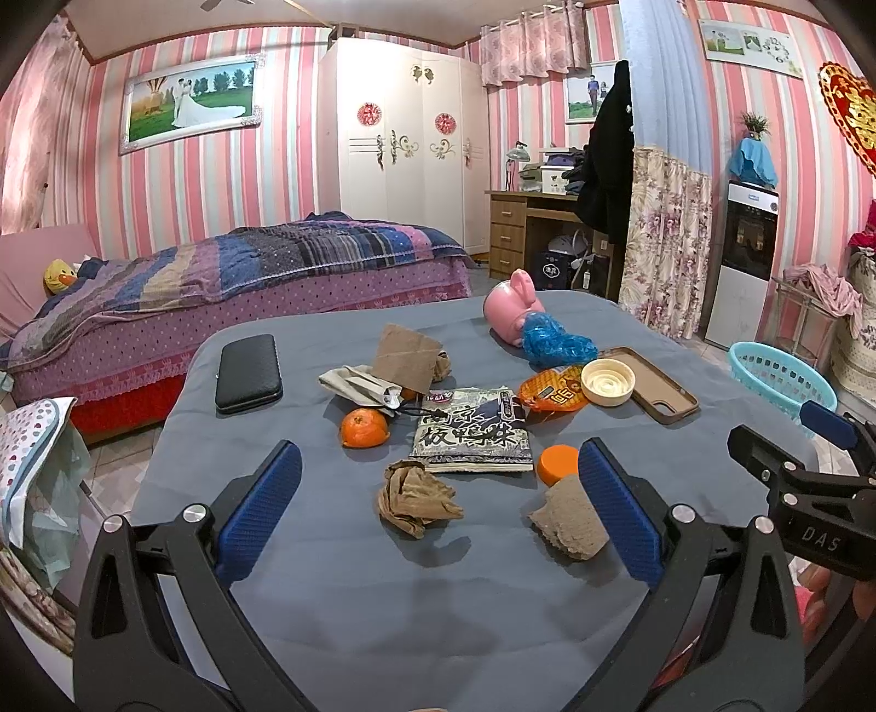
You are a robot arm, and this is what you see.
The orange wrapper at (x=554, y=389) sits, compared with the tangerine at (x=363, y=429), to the right in the photo.
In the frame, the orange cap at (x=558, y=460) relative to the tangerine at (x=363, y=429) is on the right.
